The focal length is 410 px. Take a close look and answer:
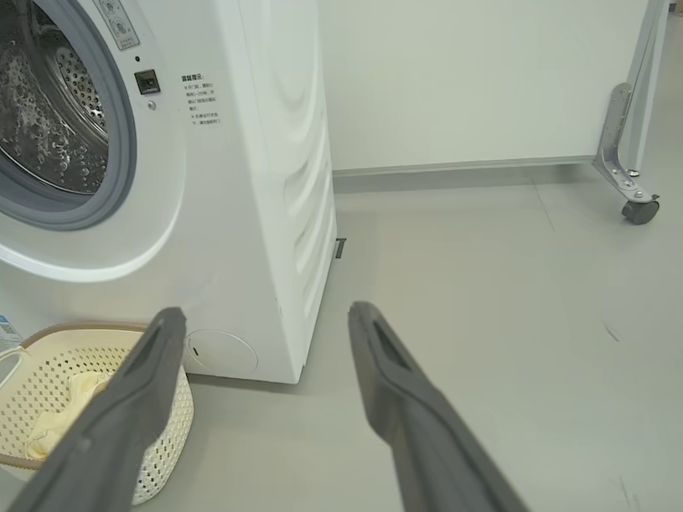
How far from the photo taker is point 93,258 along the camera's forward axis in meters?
0.530

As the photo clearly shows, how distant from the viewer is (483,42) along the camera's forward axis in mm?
903

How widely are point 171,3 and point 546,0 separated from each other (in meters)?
0.800

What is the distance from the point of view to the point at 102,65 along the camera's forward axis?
371 mm

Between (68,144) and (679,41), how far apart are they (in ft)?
8.131

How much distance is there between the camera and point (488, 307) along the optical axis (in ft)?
2.490

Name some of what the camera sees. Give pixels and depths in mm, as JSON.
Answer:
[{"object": "basket", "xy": [55, 378], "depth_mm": 595}]

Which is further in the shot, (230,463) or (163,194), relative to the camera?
(230,463)

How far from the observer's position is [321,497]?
50.6 centimetres

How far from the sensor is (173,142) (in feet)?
1.341

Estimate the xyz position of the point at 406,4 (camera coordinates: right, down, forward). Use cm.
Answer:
(12.6, -50.3, 86.5)

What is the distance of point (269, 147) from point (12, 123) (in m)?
0.375

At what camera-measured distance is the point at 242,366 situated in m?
0.600

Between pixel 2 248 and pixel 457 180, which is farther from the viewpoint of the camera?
pixel 457 180

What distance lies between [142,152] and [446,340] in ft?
1.744

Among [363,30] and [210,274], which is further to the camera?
[363,30]

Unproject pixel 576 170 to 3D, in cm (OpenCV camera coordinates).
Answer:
(56.3, -20.7, 111.4)

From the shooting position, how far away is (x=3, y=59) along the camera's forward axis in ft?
1.588
